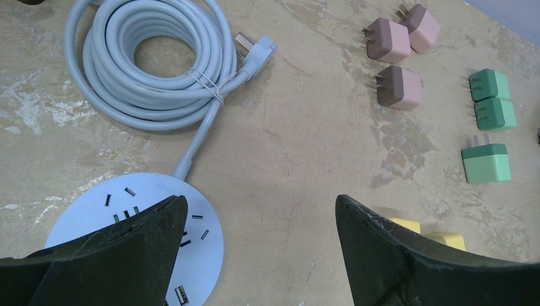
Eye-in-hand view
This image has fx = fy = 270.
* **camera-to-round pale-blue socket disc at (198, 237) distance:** 19.3 cm
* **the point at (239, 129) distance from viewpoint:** 25.1 cm
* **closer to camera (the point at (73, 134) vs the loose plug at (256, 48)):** the point at (73, 134)
